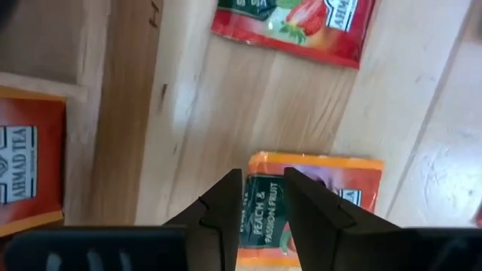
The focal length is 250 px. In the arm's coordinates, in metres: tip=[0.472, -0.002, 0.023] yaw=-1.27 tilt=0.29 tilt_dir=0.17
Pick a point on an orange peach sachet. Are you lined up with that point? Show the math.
Orange peach sachet: at (265, 212)
Where the gripper would land: (260, 171)
Offset right in the image ≈ 0.002 m
Offset up in the image ≈ -0.023 m
Image right, in the arm's axes = (cos(yaw), sin(yaw)) = (cos(-1.27), sin(-1.27)) = (0.296, -0.955)
Image up, in the arm's axes = (-sin(yaw), cos(yaw)) = (0.955, 0.296)
Move = offset right · image right + offset up · image up = 0.002 · (0.296, -0.955) + (-0.023) · (0.955, 0.296) = (-0.021, -0.009) m
Goal = tip + move = (0.472, -0.002) + (-0.021, -0.009) = (0.451, -0.011) m
Distance to move = √((-0.021)² + (-0.009)²) = 0.023 m
Lined up (within 0.02 m)? 0.023 ≥ 0.02, so no
